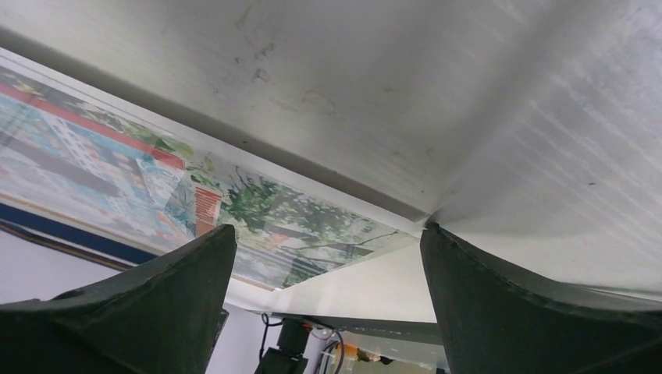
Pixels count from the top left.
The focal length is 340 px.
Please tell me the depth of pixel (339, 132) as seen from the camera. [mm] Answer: 111 mm
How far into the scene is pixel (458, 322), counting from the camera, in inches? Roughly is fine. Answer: 4 in
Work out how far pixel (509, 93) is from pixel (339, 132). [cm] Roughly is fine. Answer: 5 cm
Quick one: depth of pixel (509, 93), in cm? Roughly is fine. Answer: 8 cm
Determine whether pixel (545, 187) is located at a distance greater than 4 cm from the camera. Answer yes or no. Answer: Yes
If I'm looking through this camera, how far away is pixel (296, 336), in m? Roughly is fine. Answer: 0.72 m
